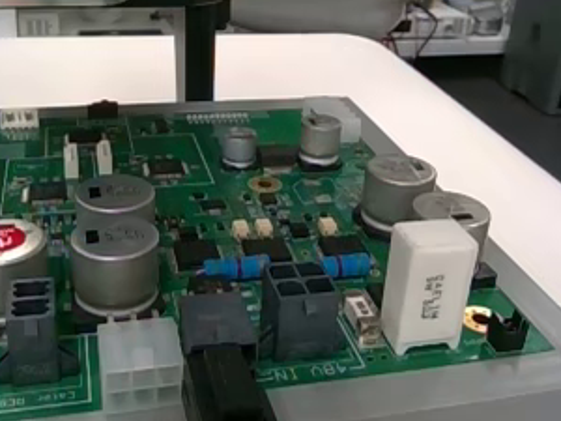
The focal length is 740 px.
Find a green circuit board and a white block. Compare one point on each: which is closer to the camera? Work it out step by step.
Green circuit board: at (201, 195), depth ≈ 20.4 cm
White block: at (429, 279), depth ≈ 13.8 cm
Depths: 13.8 < 20.4
Closer: white block
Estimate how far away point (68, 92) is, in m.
0.668
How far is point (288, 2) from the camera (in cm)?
200.1
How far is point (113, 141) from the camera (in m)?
0.235
